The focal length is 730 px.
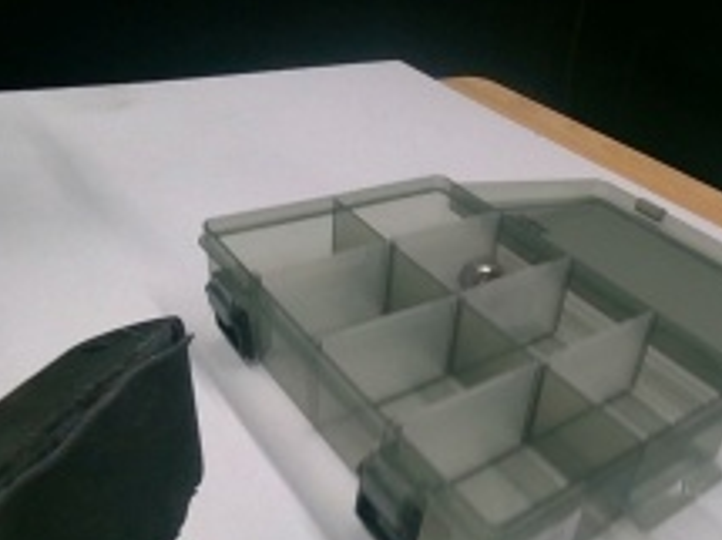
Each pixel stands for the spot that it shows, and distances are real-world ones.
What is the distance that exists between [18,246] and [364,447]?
22.5 centimetres

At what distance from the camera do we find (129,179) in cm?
45.3

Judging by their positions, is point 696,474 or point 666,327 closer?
point 696,474

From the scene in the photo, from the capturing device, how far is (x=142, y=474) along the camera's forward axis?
0.077 metres

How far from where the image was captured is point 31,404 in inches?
2.81

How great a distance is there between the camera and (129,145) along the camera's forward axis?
492mm

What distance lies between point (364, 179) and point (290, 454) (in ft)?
0.787

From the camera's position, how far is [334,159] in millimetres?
497

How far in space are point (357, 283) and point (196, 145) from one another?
225mm

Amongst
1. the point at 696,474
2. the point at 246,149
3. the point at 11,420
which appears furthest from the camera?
the point at 246,149

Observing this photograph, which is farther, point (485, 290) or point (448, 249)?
point (448, 249)

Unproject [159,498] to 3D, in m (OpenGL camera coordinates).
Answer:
(-0.021, -0.024, -0.081)

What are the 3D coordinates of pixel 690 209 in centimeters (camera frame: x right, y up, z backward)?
(22.8, 4.3, -47.9)

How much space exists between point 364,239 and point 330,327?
4.6 cm

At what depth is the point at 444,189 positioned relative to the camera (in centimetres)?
38.2

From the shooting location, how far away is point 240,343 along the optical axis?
306 mm

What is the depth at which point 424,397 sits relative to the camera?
0.959 ft

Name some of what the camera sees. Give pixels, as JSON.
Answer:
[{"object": "metal ball", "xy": [481, 273]}]
